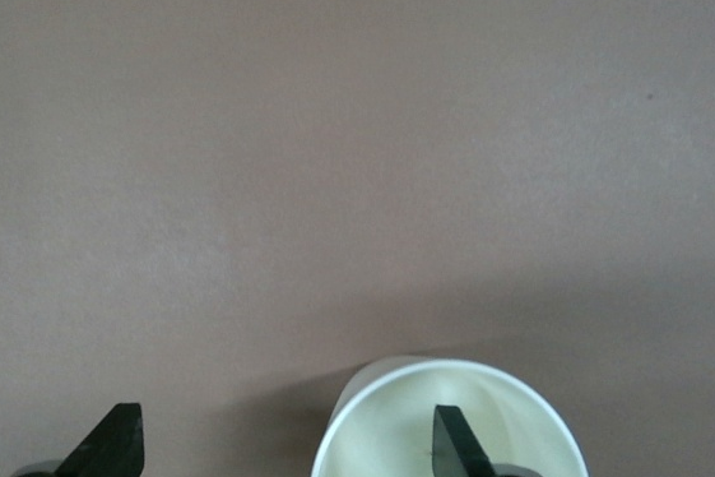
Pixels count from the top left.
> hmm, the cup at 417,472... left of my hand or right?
Right.
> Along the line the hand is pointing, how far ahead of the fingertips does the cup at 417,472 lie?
1.7 in.
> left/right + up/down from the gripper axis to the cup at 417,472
Right by 2.1 in, down by 1.5 in.
